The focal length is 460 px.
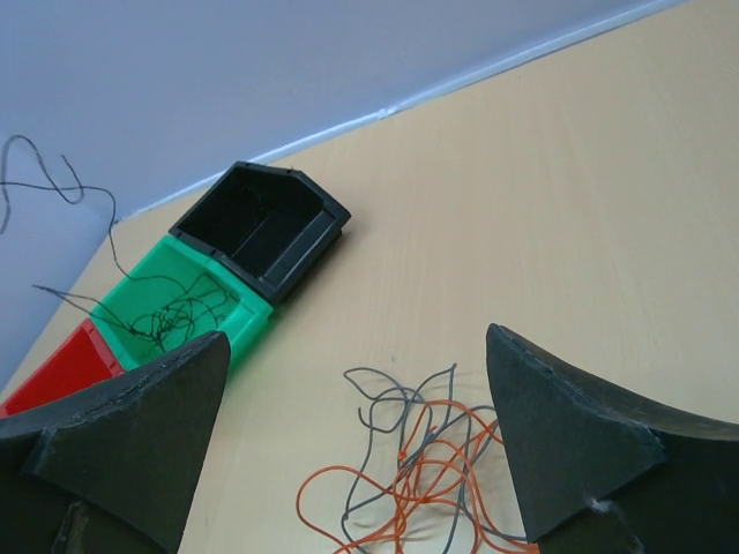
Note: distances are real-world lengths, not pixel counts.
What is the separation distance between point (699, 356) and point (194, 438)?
0.874 ft

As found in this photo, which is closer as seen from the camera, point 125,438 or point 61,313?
point 125,438

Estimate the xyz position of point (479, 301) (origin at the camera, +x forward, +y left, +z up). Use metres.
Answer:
(0.350, -0.083, -0.016)

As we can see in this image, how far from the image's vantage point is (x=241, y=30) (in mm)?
577

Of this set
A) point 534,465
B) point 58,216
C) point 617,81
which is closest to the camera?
point 534,465

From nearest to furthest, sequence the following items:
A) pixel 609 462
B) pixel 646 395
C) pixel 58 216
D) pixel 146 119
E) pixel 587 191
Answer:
pixel 609 462, pixel 646 395, pixel 587 191, pixel 146 119, pixel 58 216

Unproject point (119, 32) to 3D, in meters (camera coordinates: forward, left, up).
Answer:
(0.603, 0.337, 0.331)

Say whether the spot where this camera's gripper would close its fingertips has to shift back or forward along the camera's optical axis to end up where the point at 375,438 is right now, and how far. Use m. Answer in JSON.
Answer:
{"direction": "forward", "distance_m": 0.172}

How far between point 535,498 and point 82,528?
0.09 metres

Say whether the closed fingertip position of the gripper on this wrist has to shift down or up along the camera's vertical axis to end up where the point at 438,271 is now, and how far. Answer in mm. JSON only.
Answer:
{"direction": "up", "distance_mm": 26}

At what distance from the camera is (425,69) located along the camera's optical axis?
22.93 inches

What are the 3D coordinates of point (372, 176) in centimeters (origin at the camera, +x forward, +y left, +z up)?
(53.2, -0.1, 12.1)

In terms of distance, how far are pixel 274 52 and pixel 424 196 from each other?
1.016 feet

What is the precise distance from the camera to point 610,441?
7.2 centimetres

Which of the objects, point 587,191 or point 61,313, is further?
point 61,313

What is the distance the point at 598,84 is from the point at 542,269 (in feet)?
0.74

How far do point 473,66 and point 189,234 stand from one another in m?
0.40

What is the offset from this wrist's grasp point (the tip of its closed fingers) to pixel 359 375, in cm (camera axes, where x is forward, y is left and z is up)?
(21.3, 0.4, -5.6)

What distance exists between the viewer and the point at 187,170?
0.79 meters

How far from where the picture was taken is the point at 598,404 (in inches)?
3.24

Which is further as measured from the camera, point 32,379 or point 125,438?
point 32,379

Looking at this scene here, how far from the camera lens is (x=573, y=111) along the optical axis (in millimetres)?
431

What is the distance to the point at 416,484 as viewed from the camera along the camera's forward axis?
0.940 feet

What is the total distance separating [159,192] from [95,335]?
1.534 feet

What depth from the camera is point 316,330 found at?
1.370 ft

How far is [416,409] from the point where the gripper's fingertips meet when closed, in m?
0.19

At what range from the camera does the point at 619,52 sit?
0.45 m
